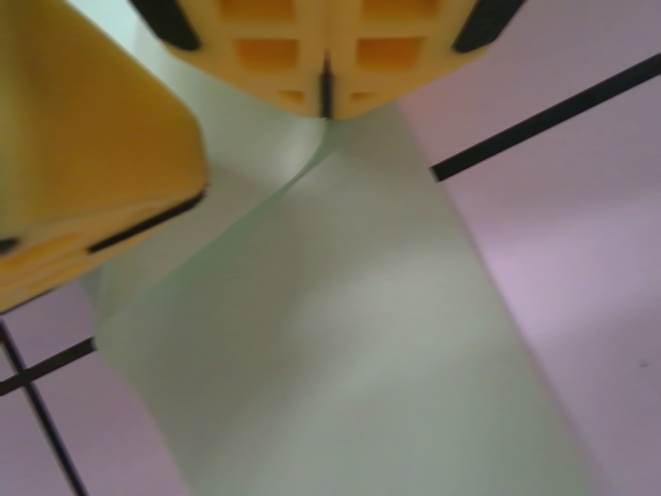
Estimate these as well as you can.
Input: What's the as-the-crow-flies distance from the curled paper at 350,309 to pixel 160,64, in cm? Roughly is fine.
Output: Roughly 8 centimeters
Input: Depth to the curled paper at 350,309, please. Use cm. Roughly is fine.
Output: Roughly 10 centimeters
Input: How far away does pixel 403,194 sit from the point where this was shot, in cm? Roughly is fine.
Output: Roughly 10 centimeters
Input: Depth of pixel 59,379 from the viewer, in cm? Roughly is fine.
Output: Roughly 12 centimeters
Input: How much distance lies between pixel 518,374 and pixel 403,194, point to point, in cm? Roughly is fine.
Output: Roughly 5 centimeters
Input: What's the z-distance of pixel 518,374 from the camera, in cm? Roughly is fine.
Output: Roughly 9 centimeters
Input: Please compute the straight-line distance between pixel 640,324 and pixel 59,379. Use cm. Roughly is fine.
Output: Roughly 15 centimeters
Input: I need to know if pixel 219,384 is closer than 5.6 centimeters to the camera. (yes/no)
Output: No
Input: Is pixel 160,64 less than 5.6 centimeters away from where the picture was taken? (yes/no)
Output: No
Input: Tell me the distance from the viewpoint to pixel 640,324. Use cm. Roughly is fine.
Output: Roughly 9 centimeters
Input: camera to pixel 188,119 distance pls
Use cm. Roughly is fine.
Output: Roughly 7 centimeters
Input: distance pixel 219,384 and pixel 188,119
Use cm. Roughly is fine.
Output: Roughly 7 centimeters
